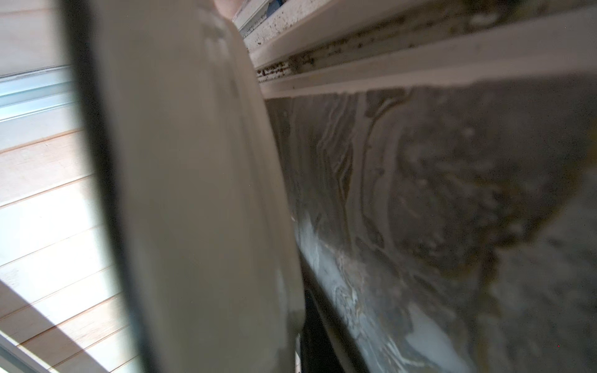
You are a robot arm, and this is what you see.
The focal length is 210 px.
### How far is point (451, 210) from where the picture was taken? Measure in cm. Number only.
4.2

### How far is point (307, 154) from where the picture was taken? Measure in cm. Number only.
8.6

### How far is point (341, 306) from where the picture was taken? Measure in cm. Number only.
11.8

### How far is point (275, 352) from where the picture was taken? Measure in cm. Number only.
6.3

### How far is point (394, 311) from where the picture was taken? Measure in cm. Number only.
7.4

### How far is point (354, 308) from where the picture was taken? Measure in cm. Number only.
10.3

